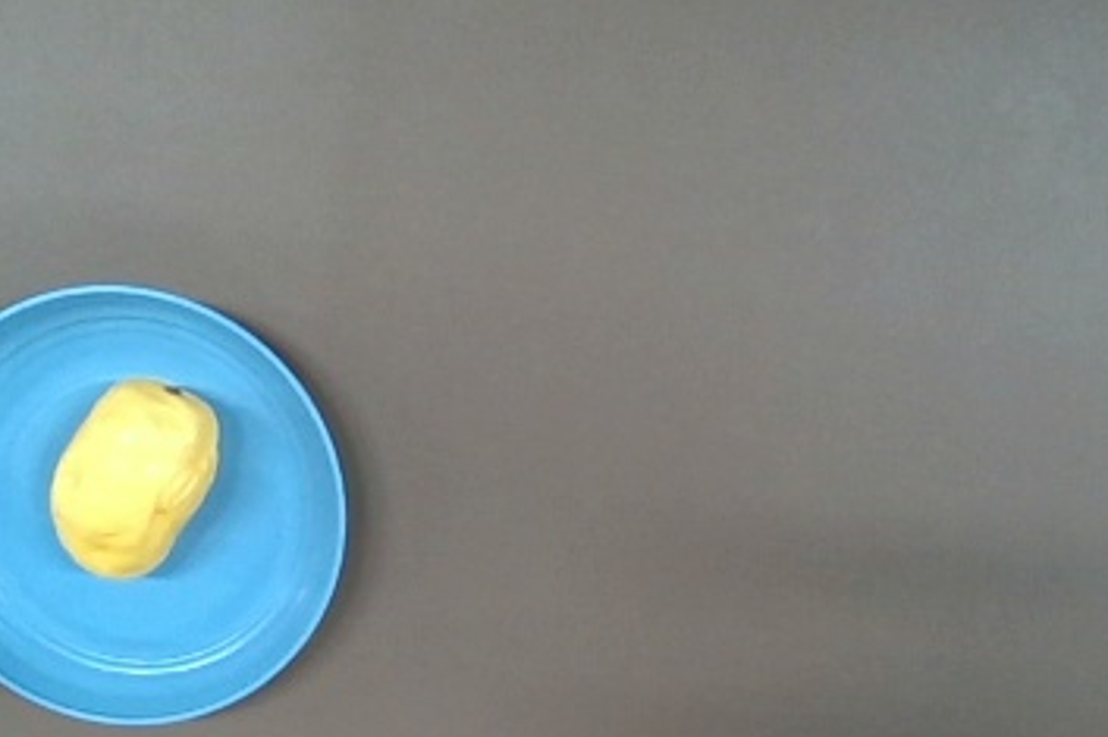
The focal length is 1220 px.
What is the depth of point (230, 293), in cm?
54.0
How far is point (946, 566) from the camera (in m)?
0.57
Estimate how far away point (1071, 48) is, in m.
0.52
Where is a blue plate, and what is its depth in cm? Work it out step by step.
Position in the image: (167, 647)
Edge pixels: (120, 286), (120, 722)
Apparent size = 722 - 286 = 436 px
Actual size: about 19.9 cm
Distance from the camera = focal length * actual size / apparent size = 1220 * 19.9 / 436 = 55.7 cm
